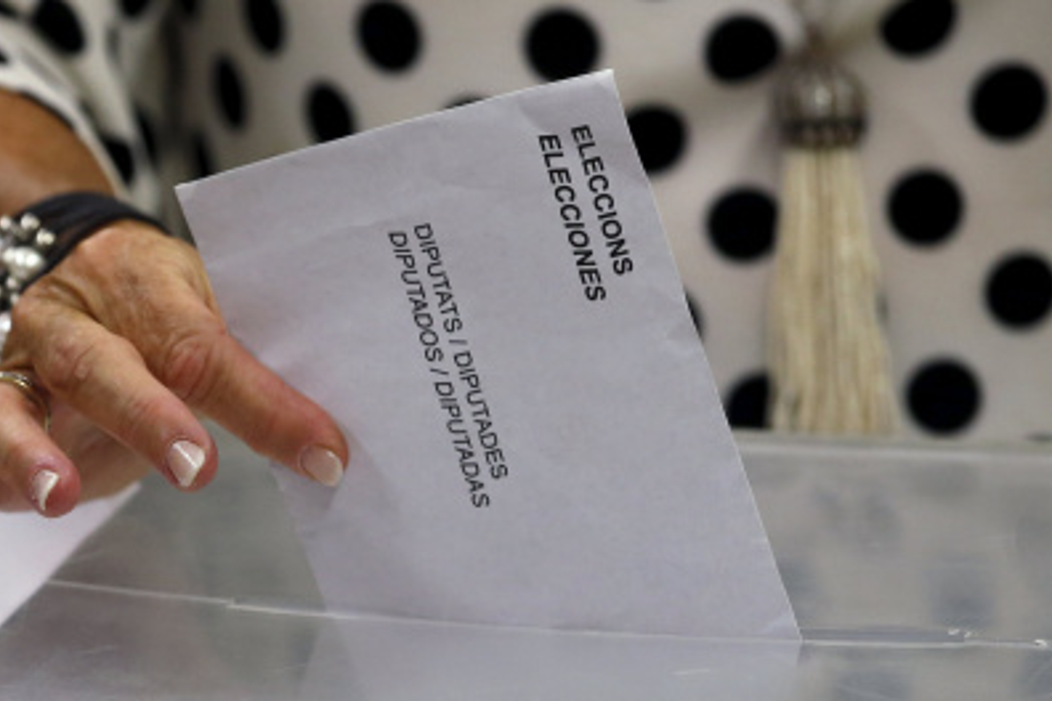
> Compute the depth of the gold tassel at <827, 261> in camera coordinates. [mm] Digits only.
699
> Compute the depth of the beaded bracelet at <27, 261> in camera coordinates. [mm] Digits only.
610
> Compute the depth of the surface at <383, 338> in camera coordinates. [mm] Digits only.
511
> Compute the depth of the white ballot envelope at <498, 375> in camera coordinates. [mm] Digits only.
500
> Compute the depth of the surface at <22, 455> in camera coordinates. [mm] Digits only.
527
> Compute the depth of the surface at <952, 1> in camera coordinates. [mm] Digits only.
690
